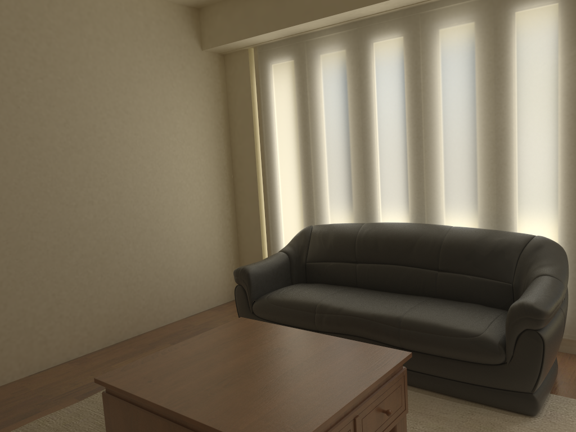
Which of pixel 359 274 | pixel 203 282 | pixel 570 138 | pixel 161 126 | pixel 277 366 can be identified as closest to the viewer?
pixel 277 366

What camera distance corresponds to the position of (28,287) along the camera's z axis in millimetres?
3708

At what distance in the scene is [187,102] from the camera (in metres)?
4.84

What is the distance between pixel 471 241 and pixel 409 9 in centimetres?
186

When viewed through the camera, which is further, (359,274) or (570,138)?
(359,274)

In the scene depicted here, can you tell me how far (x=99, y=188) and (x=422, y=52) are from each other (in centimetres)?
282

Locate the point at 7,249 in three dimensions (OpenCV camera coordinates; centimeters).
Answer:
(-202, 24, 359)

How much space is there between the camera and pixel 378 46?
13.4ft

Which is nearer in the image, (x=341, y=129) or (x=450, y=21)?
(x=450, y=21)

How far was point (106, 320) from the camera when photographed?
4.21m

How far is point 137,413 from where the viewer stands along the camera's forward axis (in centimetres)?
227

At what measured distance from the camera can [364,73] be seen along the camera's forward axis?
13.8 ft

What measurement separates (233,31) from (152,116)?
1103 millimetres

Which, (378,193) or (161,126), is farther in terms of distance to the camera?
(161,126)

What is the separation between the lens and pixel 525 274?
322 cm

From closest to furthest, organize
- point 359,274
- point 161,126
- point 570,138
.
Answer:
point 570,138 < point 359,274 < point 161,126

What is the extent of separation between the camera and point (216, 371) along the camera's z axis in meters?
2.43

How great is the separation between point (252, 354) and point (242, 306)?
1.40 meters

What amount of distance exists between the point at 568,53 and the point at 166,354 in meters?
3.14

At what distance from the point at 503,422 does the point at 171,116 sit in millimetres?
3649

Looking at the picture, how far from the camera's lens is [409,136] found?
13.2 ft

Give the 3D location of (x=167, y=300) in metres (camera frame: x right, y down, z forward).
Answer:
(-1.14, 0.79, 4.71)

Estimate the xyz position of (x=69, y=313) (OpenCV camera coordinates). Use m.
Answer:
(-1.73, 0.77, 3.96)
